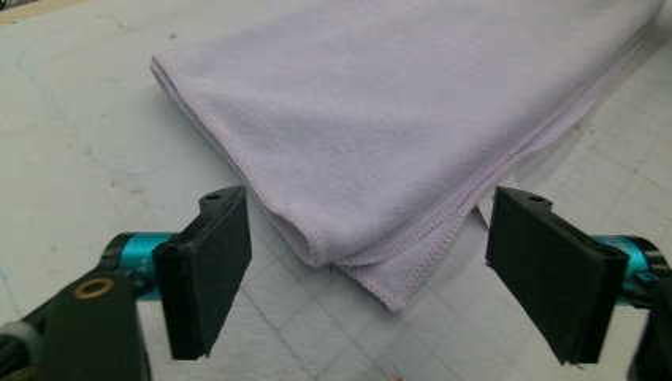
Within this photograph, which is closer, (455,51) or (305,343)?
(305,343)

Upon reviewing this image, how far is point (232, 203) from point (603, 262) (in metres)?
0.082

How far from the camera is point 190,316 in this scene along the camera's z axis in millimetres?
69

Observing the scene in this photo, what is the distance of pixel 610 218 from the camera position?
0.170 meters

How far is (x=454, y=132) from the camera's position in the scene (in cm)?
18.3

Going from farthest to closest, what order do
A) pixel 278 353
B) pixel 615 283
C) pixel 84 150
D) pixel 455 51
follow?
pixel 455 51 > pixel 84 150 > pixel 278 353 > pixel 615 283

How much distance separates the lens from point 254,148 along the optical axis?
173 millimetres

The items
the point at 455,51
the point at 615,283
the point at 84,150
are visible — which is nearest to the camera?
the point at 615,283

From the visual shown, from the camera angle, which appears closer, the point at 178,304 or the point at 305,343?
the point at 178,304

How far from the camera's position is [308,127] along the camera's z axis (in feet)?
0.586

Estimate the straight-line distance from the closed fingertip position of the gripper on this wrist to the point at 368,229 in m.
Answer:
0.033

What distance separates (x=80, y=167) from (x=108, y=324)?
163 mm

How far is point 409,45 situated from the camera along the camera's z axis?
0.230m

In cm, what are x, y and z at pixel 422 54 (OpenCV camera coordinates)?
(5.6, -8.9, 22.4)

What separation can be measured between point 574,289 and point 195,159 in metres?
0.173

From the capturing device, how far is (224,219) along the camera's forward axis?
84 millimetres

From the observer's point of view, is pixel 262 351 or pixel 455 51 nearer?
pixel 262 351

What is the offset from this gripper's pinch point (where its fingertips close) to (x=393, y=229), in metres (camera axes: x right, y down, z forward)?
(0.016, 0.010, 0.042)

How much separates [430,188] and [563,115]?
0.118 metres

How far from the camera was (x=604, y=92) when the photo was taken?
22.9cm

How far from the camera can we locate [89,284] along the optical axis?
0.207 feet

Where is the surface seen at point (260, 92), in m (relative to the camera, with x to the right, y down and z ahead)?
(-0.043, -0.055, 0.193)

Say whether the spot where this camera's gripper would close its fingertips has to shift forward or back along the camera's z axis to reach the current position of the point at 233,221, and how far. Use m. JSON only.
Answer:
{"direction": "back", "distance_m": 0.023}

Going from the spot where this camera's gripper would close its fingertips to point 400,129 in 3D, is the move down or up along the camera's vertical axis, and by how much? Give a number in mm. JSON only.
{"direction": "up", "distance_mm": 40}

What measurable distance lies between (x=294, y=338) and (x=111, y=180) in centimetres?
12.4

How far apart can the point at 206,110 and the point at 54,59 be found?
0.141m

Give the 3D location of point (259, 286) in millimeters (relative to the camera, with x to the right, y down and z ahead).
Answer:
(-33, 40, 145)
